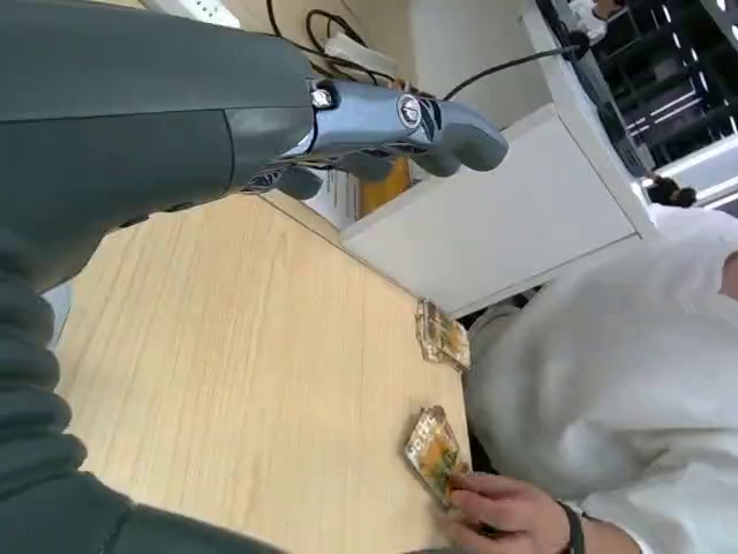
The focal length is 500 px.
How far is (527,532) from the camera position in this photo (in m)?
0.426

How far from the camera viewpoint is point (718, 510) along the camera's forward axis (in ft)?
1.541

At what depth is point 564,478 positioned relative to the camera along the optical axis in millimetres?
580

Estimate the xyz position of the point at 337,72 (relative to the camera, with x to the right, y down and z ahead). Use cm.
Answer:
(-3.9, -25.2, 61.8)

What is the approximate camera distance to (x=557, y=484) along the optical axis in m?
0.588

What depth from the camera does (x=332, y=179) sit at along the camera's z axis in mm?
538

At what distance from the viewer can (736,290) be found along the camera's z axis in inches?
21.44

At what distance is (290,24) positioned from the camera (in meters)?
0.626

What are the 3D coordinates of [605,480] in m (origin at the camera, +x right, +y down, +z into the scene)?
(0.269, 0.232, 0.561)

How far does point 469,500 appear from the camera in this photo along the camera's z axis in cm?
43.6

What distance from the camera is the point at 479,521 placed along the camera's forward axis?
0.431m
